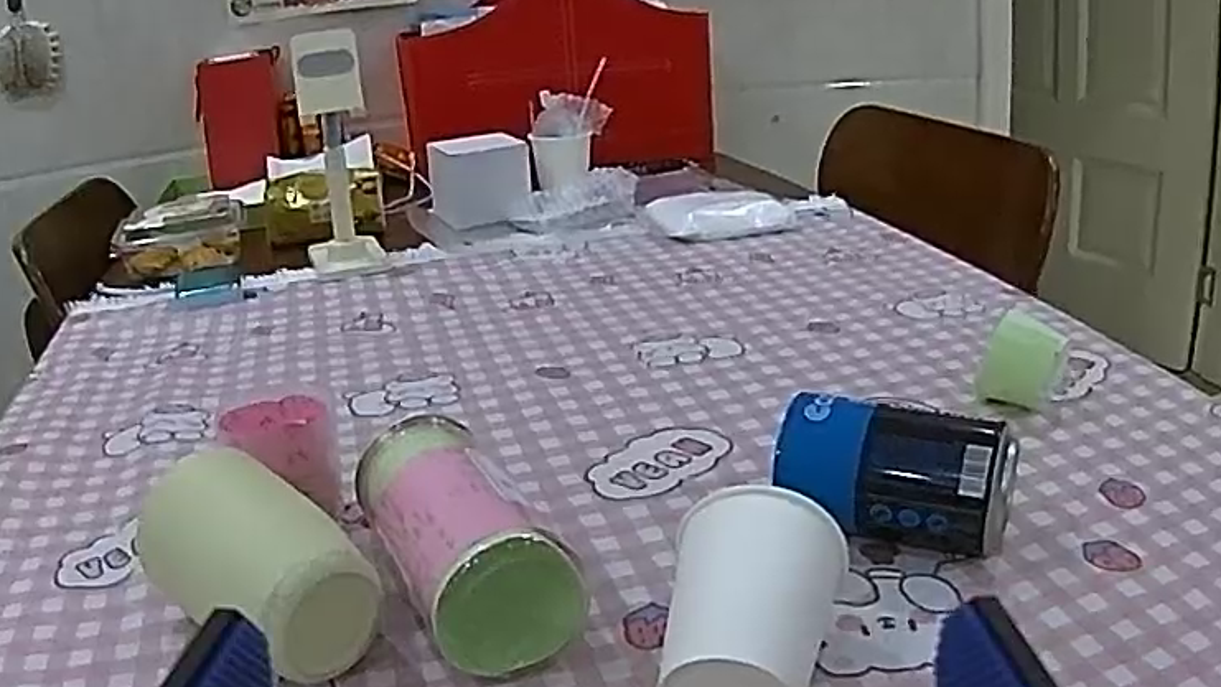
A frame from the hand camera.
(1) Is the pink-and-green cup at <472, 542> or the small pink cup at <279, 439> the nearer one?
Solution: Closer: the pink-and-green cup
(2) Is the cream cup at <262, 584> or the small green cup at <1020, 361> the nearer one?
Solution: Closer: the cream cup
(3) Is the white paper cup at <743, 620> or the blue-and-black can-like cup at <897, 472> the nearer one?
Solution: Closer: the white paper cup
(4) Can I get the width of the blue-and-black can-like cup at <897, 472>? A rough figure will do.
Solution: Roughly 7 centimeters.
